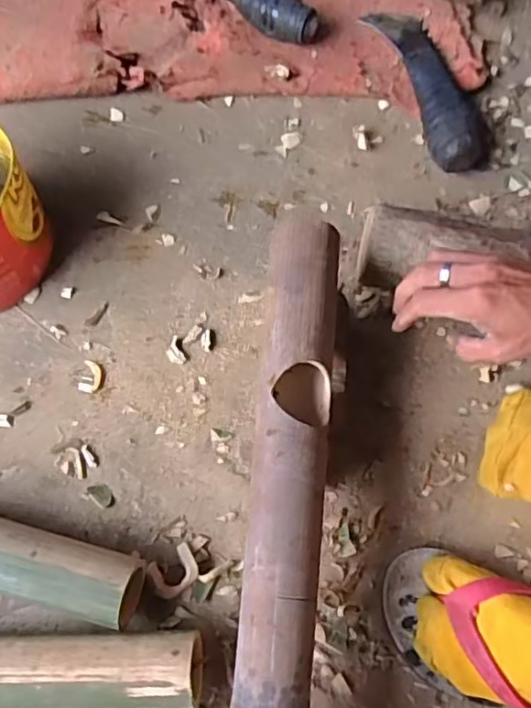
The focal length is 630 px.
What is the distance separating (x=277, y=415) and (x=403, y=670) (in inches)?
9.06

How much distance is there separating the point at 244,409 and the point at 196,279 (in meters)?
0.134

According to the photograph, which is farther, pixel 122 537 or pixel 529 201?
pixel 529 201

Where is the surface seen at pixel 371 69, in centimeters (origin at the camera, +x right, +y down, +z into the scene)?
(10.6, -27.3, 67.1)

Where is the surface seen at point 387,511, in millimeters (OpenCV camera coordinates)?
(103, 137, 510)

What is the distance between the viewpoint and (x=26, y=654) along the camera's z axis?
1.368 feet

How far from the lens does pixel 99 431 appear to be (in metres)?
0.537

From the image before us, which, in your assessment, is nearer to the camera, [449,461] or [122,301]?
[449,461]

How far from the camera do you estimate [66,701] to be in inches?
16.19

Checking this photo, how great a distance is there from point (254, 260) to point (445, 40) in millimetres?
299

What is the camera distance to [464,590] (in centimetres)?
44.4

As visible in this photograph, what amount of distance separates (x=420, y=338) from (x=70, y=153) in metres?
0.384

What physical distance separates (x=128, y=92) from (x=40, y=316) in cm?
24.9

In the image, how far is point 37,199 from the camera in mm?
574

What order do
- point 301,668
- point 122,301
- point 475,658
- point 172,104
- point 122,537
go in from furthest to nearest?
point 172,104 > point 122,301 > point 122,537 > point 475,658 > point 301,668

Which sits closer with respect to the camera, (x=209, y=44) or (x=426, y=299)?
(x=426, y=299)

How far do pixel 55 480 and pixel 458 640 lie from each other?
0.346m

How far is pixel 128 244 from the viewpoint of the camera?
61.2cm

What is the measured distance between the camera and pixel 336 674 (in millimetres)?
459

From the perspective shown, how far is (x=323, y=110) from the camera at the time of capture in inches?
26.03

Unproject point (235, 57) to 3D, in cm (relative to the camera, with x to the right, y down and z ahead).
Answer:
(-2.9, -28.3, 67.2)

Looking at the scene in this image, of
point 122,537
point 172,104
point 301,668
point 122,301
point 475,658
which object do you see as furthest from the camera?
point 172,104

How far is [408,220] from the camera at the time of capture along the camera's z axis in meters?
0.539
